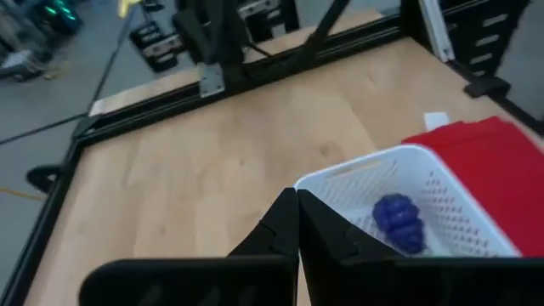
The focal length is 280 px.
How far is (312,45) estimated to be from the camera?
21.08 inches

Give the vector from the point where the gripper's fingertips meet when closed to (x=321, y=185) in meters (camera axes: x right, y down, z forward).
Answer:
(0.042, 0.014, 0.194)

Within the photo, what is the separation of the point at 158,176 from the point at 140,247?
12.8cm

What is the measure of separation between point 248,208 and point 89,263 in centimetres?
24.6

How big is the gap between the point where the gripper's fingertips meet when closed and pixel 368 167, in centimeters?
20.8

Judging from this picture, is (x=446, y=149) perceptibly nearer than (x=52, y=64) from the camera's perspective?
Yes

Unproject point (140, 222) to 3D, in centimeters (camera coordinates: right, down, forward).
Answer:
(-20.5, 10.2, 42.1)

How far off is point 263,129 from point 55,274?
381 millimetres

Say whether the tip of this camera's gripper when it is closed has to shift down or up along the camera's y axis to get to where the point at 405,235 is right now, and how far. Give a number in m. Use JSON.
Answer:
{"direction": "down", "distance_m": 0.061}

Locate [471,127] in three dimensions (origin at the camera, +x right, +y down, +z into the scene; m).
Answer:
(0.258, -0.038, 0.357)

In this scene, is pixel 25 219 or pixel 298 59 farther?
pixel 25 219

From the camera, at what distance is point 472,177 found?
32.2 centimetres

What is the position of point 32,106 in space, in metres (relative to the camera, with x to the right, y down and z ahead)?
(-2.497, -0.508, 2.813)

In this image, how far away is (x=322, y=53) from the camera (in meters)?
0.558

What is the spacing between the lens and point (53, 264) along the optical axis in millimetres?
411

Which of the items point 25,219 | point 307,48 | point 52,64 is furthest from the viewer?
point 52,64

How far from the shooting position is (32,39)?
3.319 metres

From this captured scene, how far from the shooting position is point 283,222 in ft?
0.248

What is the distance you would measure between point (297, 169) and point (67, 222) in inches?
15.65

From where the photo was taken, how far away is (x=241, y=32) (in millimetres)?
317

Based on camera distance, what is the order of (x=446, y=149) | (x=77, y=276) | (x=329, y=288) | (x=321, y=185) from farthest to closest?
(x=77, y=276) > (x=446, y=149) > (x=321, y=185) > (x=329, y=288)

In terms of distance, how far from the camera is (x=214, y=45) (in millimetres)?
296

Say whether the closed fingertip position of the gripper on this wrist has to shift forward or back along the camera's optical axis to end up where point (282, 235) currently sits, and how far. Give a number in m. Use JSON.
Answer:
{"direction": "back", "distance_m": 0.042}

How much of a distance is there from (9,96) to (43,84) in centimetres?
42.2

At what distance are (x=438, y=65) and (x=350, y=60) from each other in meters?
0.154

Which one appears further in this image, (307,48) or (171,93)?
(171,93)

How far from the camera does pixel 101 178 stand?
1.670ft
